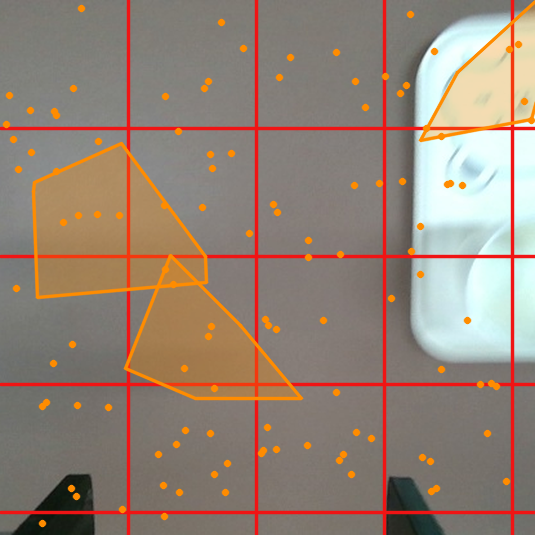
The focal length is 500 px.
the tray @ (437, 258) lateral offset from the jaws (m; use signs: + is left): -0.128
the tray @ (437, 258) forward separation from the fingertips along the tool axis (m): 0.199
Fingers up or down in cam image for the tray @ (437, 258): up
